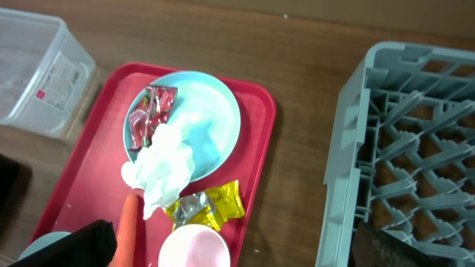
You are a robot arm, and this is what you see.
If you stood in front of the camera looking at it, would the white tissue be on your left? no
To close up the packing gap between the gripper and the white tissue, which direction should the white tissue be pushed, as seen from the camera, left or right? right
